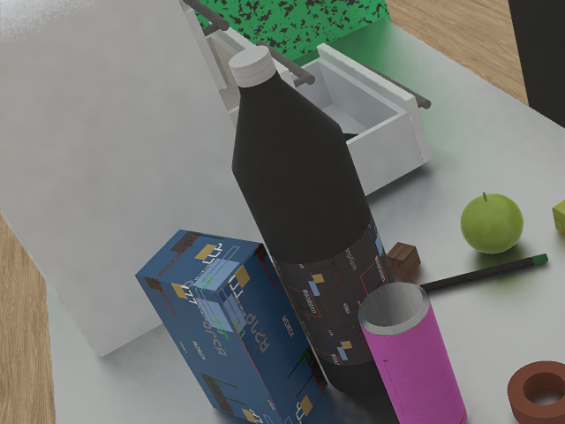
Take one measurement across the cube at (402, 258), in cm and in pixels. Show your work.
Physical span ≈ 3.1 cm
Edge pixels: (392, 249), (415, 269)
Apparent span = √((415 − 392)² + (269 − 249)²) = 30 px
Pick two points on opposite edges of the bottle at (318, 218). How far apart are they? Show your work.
Physical span ≈ 8.5 cm
Edge pixels: (263, 239), (367, 201)
Apparent span = √((367 − 263)² + (239 − 201)²) = 111 px
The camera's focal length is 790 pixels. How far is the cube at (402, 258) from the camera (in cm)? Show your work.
Distance from the camera = focal length × physical span ÷ apparent span = 790 × 3.1 ÷ 30 = 81.6 cm
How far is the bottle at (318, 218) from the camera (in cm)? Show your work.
Distance from the camera = focal length × physical span ÷ apparent span = 790 × 8.5 ÷ 111 = 60.5 cm
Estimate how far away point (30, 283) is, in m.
2.673
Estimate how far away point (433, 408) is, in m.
0.589
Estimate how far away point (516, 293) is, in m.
0.718
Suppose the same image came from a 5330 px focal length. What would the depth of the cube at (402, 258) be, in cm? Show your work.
Distance from the camera = focal length × physical span ÷ apparent span = 5330 × 3.1 ÷ 30 = 550.8 cm
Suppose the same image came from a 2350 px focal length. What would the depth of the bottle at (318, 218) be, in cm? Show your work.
Distance from the camera = focal length × physical span ÷ apparent span = 2350 × 8.5 ÷ 111 = 180.0 cm
